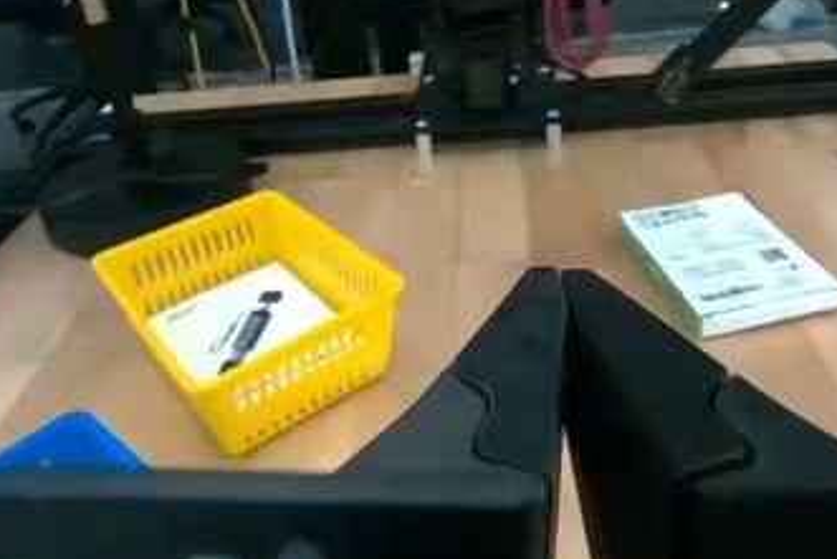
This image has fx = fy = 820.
Question: Width across the yellow bin at (x=261, y=231), please. Reply in plain English.
Answer: Something like 4.5 in.

Question: How far does the yellow bin at (x=261, y=231) sit from the blue bin at (x=59, y=448)? Reply in plain English.
Answer: Somewhere around 7.6 in.

